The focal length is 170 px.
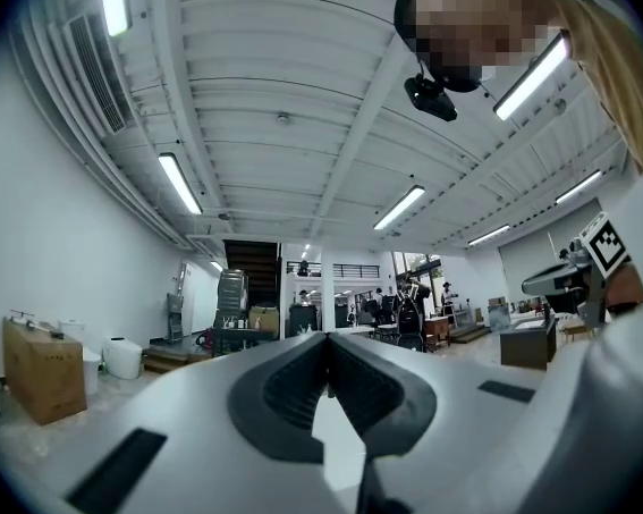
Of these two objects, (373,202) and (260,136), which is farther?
(373,202)

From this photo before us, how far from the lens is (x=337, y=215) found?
307.0 cm

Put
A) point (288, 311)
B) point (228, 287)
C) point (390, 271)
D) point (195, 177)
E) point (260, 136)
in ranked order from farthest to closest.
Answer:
point (390, 271), point (288, 311), point (228, 287), point (195, 177), point (260, 136)

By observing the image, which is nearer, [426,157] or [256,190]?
[426,157]

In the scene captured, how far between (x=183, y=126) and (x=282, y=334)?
3.434 metres

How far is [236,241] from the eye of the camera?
3637mm

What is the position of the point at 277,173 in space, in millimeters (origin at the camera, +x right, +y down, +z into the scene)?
(-577, -1087, 2040)

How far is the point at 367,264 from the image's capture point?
17.122 ft

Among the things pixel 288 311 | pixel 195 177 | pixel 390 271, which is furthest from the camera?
pixel 390 271

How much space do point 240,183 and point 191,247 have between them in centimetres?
239.8

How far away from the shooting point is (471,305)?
4.449 meters

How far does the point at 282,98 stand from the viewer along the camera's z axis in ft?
3.746

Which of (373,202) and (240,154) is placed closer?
(240,154)

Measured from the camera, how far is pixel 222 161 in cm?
176.0

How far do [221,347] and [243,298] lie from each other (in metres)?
0.998

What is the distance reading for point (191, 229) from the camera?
313.5 cm

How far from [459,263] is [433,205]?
378.1 cm

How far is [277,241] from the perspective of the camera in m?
3.520

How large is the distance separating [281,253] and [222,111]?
3.231 m

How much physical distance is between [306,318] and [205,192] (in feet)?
9.419

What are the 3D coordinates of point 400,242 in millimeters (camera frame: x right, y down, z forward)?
(2110, -384, 4291)

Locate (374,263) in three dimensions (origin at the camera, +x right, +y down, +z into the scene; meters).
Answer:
(1.685, 0.222, 5.273)

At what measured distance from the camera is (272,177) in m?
2.114
